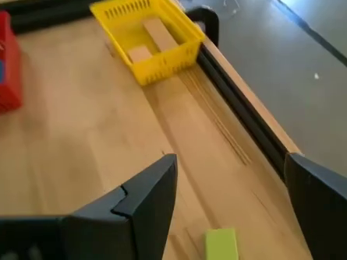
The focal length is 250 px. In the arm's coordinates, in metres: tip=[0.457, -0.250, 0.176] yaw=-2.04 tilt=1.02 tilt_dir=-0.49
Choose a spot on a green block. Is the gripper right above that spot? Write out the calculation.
Green block: pixel (220, 243)
Going straight down, the gripper lands at: (213, 246)
Error right in the image ≈ 0.008 m
Error up in the image ≈ 0.003 m
Image right, in the arm's axes = (cos(yaw), sin(yaw)) = (cos(-2.04), sin(-2.04)) = (-0.452, -0.892)
Image up, in the arm's axes = (-sin(yaw), cos(yaw)) = (0.892, -0.452)
Move = error right × image right + error up × image up = 0.008 × (-0.452, -0.892) + 0.003 × (0.892, -0.452) = (-0.001, -0.008) m
Goal = tip + move = (0.457, -0.250) + (-0.001, -0.008) = (0.456, -0.258) m
Length of the move = √((-0.001)² + (-0.008)²) = 0.008 m
Lined up (within 0.02 m)? 0.008 < 0.02, so yes
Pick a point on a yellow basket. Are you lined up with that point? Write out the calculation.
Yellow basket: pixel (151, 34)
Going straight down, the gripper lands at: (213, 246)
Error right in the image ≈ -0.099 m
Error up in the image ≈ 0.304 m
Image right, in the arm's axes = (cos(yaw), sin(yaw)) = (cos(-2.04), sin(-2.04)) = (-0.452, -0.892)
Image up, in the arm's axes = (-sin(yaw), cos(yaw)) = (0.892, -0.452)
Move = error right × image right + error up × image up = -0.099 × (-0.452, -0.892) + 0.304 × (0.892, -0.452) = (0.316, -0.049) m
Goal = tip + move = (0.457, -0.250) + (0.316, -0.049) = (0.773, -0.299) m
Length of the move = √(0.316² + (-0.049)²) = 0.320 m
Lined up (within 0.02 m)? 0.320 ≥ 0.02, so no
